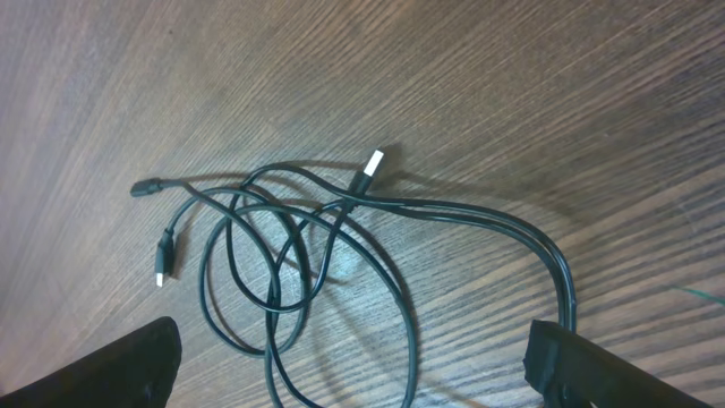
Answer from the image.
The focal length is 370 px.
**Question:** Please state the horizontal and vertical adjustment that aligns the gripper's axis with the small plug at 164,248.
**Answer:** left: 147 mm, down: 74 mm

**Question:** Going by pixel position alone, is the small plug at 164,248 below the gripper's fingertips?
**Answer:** no

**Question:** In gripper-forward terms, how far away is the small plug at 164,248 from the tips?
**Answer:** 163 mm

